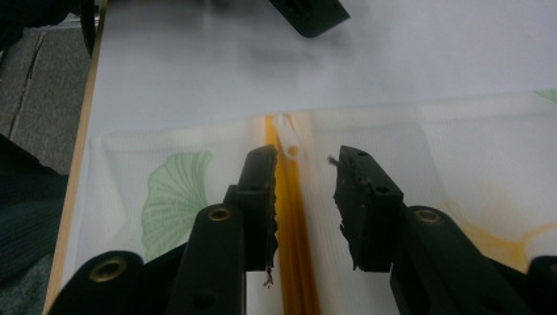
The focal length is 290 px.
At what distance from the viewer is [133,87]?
153 mm

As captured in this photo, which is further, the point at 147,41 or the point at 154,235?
the point at 147,41

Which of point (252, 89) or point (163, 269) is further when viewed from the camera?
point (252, 89)

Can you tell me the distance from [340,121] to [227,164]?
0.195 ft

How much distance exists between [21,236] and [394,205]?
24.7 centimetres

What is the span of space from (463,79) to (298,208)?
0.377 feet

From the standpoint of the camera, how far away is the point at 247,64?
0.157m

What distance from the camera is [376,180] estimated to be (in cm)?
7.5

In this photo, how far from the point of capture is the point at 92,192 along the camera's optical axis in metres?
0.132

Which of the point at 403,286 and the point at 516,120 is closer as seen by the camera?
the point at 403,286

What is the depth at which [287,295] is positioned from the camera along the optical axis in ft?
0.363

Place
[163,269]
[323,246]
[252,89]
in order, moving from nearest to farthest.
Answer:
[163,269] → [323,246] → [252,89]

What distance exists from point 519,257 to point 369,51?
0.390 ft

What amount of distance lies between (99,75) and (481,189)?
20.2cm

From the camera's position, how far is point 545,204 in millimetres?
123

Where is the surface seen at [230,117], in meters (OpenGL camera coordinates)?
(-0.024, 0.021, -0.144)

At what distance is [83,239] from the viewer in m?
0.125

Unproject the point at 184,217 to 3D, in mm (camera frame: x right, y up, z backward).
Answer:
(-41, -26, -126)

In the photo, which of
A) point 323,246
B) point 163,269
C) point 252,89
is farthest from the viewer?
point 252,89

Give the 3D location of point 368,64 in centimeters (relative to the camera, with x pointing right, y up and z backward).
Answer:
(5.0, 5.1, -15.6)

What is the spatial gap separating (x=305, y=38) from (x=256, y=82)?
4.0cm

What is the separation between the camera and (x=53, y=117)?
95.0cm

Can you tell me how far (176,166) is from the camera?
0.443 ft
